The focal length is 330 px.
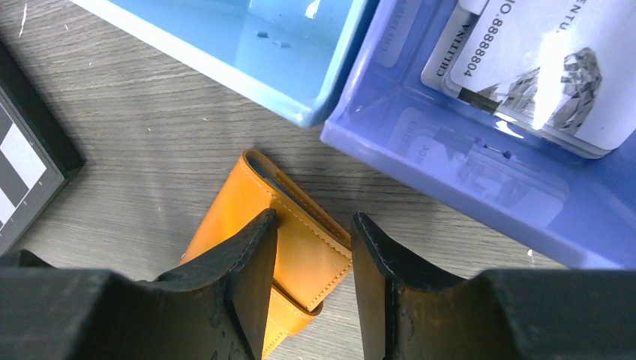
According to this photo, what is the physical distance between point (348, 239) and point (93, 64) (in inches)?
7.19

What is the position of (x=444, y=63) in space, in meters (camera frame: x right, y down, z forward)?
(0.043, -0.041, 0.112)

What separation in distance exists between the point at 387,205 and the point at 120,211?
19.2 cm

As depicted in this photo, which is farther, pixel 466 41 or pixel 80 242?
pixel 80 242

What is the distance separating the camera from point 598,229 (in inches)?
2.45

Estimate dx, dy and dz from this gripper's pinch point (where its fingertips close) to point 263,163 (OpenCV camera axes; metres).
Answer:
(-0.025, -0.026, 0.011)

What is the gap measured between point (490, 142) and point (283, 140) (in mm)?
92

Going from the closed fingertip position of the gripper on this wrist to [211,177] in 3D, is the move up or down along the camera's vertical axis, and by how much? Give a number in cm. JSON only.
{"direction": "up", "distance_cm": 1.9}

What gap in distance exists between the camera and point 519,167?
0.272 ft

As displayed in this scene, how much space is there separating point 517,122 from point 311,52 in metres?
0.071

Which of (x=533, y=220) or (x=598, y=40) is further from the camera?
(x=598, y=40)

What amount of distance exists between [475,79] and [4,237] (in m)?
0.368

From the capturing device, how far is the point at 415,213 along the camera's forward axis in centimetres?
14.2

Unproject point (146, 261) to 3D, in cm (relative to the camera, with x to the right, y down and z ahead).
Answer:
(-12.7, 5.9, 23.7)

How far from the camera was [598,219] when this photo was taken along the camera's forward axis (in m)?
0.068

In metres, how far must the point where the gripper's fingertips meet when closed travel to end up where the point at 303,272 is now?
0.027

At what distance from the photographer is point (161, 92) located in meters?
0.178

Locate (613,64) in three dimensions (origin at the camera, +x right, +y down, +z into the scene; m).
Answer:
(0.081, -0.032, 0.089)

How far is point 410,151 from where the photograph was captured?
62 mm

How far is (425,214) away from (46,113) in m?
0.253

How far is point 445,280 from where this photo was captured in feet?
0.235

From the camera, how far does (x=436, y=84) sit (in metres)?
0.113

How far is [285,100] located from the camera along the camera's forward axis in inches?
2.48

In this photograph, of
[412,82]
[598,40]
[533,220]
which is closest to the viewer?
[533,220]

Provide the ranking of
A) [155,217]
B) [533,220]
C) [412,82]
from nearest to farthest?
[533,220], [412,82], [155,217]

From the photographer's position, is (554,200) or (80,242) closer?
(554,200)

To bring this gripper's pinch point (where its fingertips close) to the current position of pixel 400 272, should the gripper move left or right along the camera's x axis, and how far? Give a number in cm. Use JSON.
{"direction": "right", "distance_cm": 2.2}
